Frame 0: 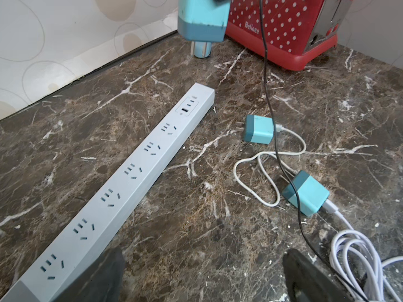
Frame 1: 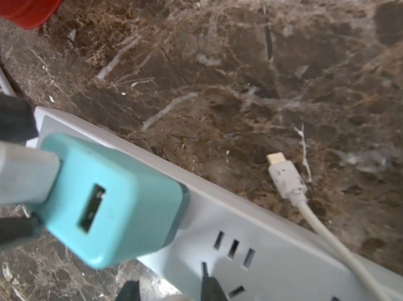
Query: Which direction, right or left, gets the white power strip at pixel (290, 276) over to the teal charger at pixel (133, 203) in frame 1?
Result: Left
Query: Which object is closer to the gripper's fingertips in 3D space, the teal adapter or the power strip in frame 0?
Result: The power strip
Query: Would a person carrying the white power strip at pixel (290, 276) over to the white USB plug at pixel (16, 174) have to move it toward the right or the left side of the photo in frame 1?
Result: Left
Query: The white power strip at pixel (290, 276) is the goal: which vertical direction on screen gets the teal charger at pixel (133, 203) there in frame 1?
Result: Down
